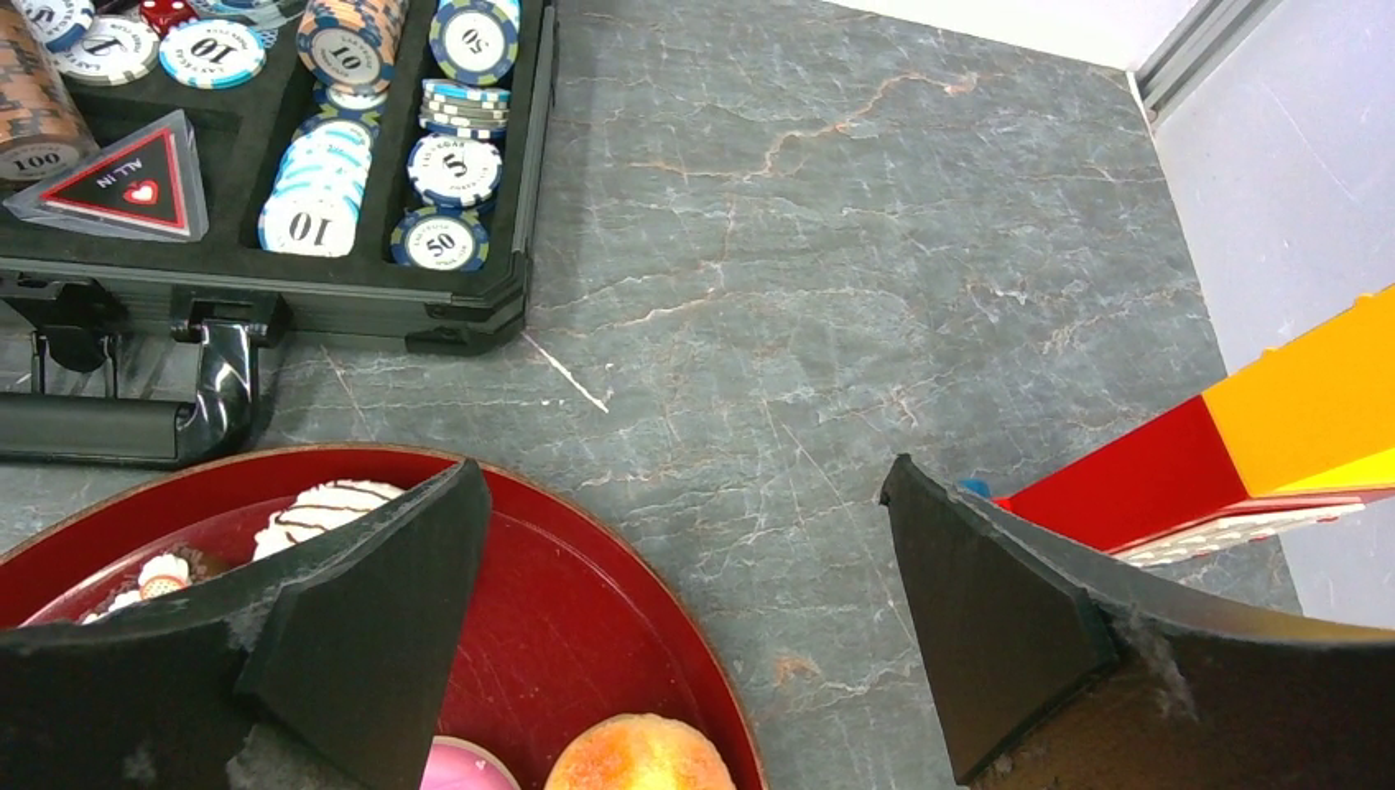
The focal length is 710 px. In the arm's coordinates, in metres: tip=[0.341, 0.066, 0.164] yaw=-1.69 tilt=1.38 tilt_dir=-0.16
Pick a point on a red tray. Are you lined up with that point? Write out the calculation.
Red tray: at (583, 650)
Spot straight below the gripper: (623, 615)
Error right in the picture ≈ -0.015 m
Error up in the picture ≈ -0.013 m
Picture right, in the arm's axes = (cos(yaw), sin(yaw)) = (cos(-1.69), sin(-1.69)) = (-0.119, -0.993)
Picture up, in the arm's axes = (-sin(yaw), cos(yaw)) = (0.993, -0.119)
Move = error right * picture right + error up * picture up = -0.015 * (-0.119, -0.993) + (-0.013) * (0.993, -0.119) = (-0.011, 0.016) m
Goal = tip + move = (0.341, 0.066) + (-0.011, 0.016) = (0.330, 0.082) m
Length of the move = sqrt((-0.011)^2 + 0.016^2) = 0.019 m
Lined up (within 0.02 m)? 0.019 < 0.02, so yes
